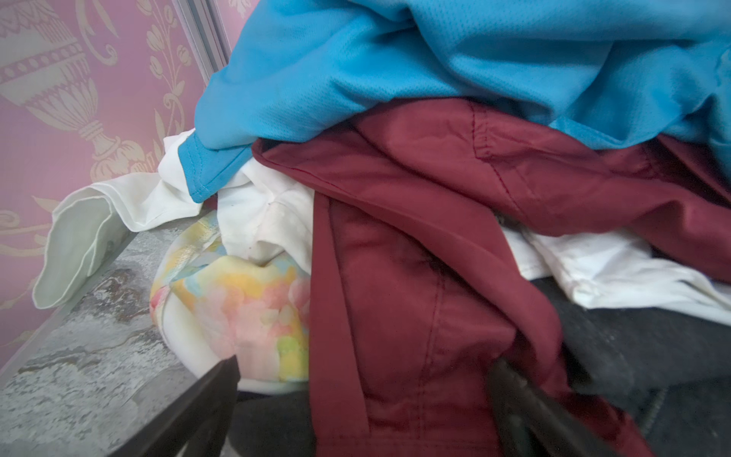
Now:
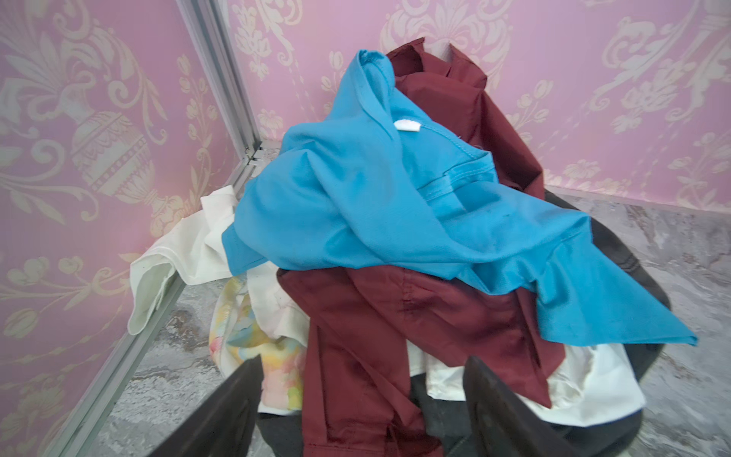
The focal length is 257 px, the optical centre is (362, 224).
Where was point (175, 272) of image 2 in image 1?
[115, 217]
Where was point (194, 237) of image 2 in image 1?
[153, 187]
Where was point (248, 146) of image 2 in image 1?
hidden
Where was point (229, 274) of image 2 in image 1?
[192, 210]
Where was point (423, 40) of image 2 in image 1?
out of view
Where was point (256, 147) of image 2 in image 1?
hidden
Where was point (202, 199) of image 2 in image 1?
[165, 139]
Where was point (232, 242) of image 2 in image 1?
[193, 152]
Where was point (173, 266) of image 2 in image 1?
[111, 205]
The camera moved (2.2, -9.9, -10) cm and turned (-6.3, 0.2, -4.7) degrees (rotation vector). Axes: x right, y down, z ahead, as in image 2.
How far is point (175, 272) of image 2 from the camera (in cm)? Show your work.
In image 1: (115, 217)
Lens distortion: small
Corrected for the turn = (115, 217) rotated by (6.3, -0.2, 4.7) degrees = (113, 168)
Shift in y = 168 - 272 = -104 px
Pixels from centre = 168 - 224 = -56 px
Depth = (focal length · move down - pixels from centre · move ahead) / shift = (257 · (-9.9) - (-56) · (-10)) / (-104) = (-2544.3 - 560) / (-104) = -3104.3 / (-104) = 29.8 cm
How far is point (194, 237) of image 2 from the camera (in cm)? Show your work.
In image 1: (153, 187)
Lens distortion: small
Corrected for the turn = (153, 187) rotated by (6.3, -0.2, 4.7) degrees = (151, 140)
Shift in y = 140 - 237 = -97 px
Pixels from centre = 140 - 224 = -84 px
Depth = (focal length · move down - pixels from centre · move ahead) / shift = (257 · (-9.9) - (-84) · (-10)) / (-97) = (-2544.3 - 840) / (-97) = -3384.3 / (-97) = 34.9 cm
